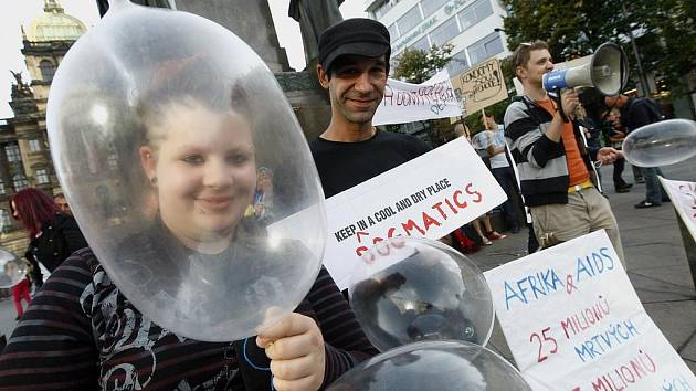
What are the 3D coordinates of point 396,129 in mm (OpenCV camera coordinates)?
(1997, -2731, 18641)

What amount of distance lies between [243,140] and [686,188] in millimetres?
2917

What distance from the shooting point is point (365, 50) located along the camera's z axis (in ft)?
5.27

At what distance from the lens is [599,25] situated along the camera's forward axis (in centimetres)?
2056

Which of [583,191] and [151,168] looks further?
[583,191]

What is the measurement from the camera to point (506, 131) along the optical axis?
8.91ft

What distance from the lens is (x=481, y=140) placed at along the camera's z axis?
6.50 metres

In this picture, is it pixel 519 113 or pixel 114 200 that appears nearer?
pixel 114 200

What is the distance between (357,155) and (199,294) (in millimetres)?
1238

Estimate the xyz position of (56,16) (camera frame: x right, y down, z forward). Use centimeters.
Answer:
(-3848, -2373, 5931)

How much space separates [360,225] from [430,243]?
2.17 feet

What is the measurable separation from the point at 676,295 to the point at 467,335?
278 centimetres

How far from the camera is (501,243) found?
20.6 feet

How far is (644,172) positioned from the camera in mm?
5906

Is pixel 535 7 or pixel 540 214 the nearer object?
pixel 540 214

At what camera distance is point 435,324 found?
1.01 m

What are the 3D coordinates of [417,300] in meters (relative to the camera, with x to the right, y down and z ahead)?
(0.16, 0.24, 1.03)

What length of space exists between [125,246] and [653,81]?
30.7 meters

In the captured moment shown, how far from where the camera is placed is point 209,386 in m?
0.88

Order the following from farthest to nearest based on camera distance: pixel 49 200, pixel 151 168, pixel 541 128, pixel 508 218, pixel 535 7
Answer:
pixel 535 7 → pixel 508 218 → pixel 49 200 → pixel 541 128 → pixel 151 168

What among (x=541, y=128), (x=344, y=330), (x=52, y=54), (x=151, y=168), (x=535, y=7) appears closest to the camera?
(x=151, y=168)

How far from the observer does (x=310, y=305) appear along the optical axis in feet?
3.40

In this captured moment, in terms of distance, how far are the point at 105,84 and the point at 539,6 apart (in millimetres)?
23279
